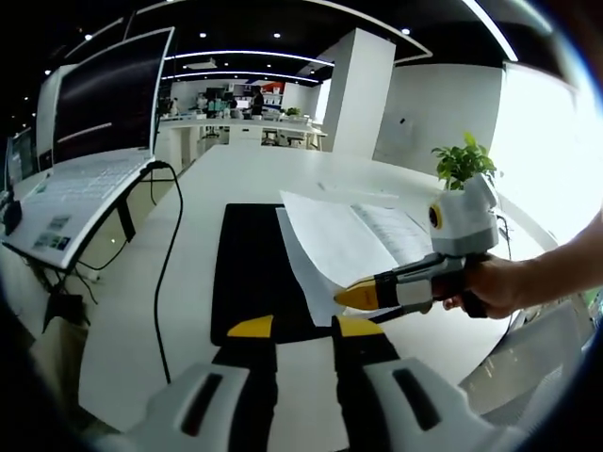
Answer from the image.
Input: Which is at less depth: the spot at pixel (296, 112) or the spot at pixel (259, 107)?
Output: spot at pixel (259, 107)
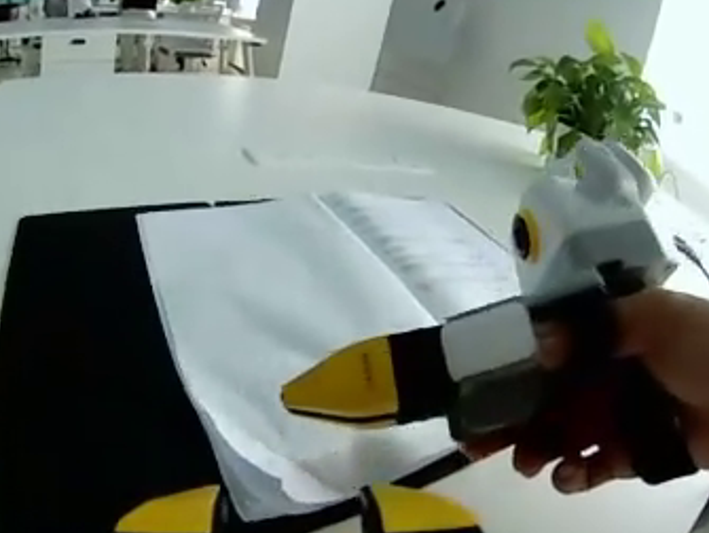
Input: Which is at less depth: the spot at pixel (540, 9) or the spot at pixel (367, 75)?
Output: spot at pixel (540, 9)
